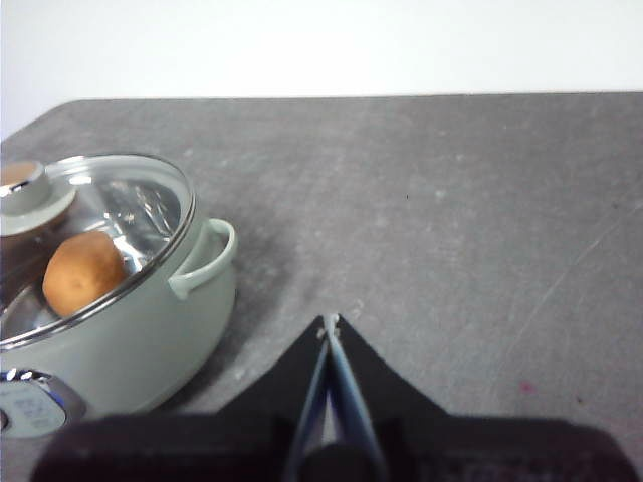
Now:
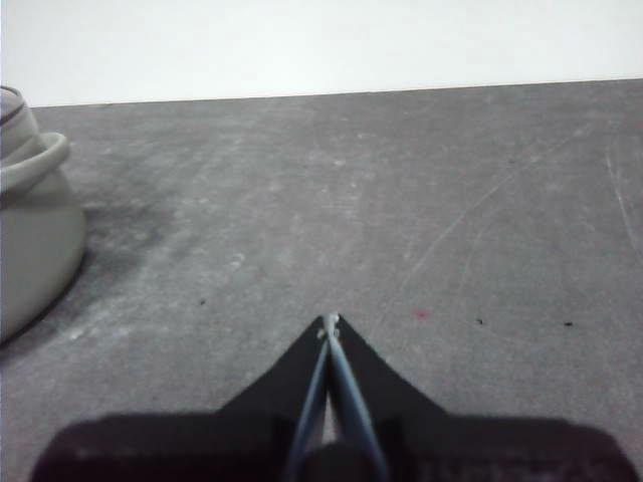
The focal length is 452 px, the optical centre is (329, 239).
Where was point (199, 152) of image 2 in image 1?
[306, 170]
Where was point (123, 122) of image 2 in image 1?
[229, 125]
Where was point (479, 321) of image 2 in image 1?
[579, 400]
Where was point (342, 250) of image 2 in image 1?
[450, 305]
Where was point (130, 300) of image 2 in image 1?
[275, 343]
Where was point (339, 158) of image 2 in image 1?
[439, 187]
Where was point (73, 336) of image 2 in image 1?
[238, 376]
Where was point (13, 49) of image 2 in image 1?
[124, 47]
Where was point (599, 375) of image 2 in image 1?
out of view
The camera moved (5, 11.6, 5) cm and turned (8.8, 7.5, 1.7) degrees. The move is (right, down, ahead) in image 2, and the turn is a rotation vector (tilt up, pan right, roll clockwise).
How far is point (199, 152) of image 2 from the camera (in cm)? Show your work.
In image 1: (306, 170)
Lens distortion: small
Corrected for the turn = (306, 170) rotated by (-8.8, -7.5, -1.7) degrees = (245, 241)
Disparity in y = 241 - 152 = 89 px
Pixels from centre = 241 - 239 = 2 px
Depth = (focal length × move down - pixels from centre × move ahead) / disparity = (452 × 11.6 - 2 × 5) / 89 = (5243.2 - 10) / 89 = 5233.2 / 89 = 58.8 cm
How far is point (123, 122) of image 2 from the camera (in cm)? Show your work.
In image 1: (229, 125)
Lens distortion: small
Corrected for the turn = (229, 125) rotated by (-8.8, -7.5, -1.7) degrees = (166, 198)
Disparity in y = 198 - 122 = 76 px
Pixels from centre = 198 - 239 = -41 px
Depth = (focal length × move down - pixels from centre × move ahead) / disparity = (452 × 11.6 - (-41) × 5) / 76 = (5243.2 - (-205)) / 76 = 5448.2 / 76 = 71.7 cm
